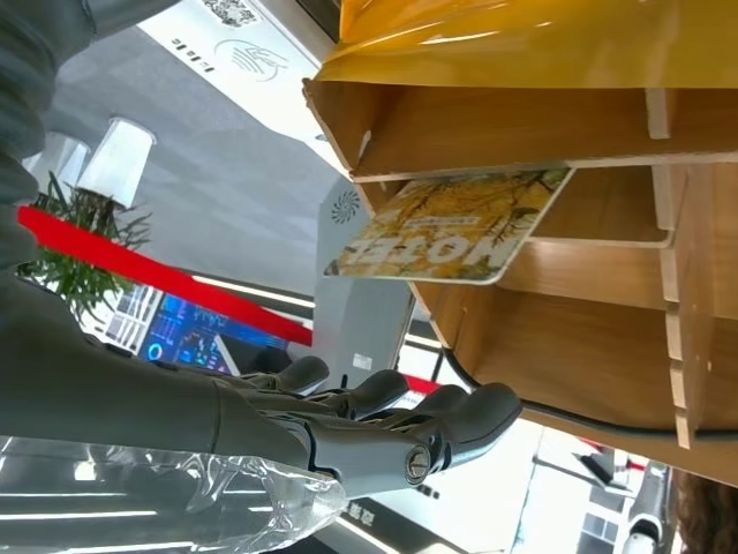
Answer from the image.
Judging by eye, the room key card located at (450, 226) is 116 mm from the camera.
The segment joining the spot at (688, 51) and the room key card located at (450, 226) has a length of 55 mm.
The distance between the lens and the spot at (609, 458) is 3097 mm.
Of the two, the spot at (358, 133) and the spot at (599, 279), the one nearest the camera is the spot at (358, 133).
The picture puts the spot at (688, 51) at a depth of 87 mm.
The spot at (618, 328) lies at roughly 205 mm from the camera.
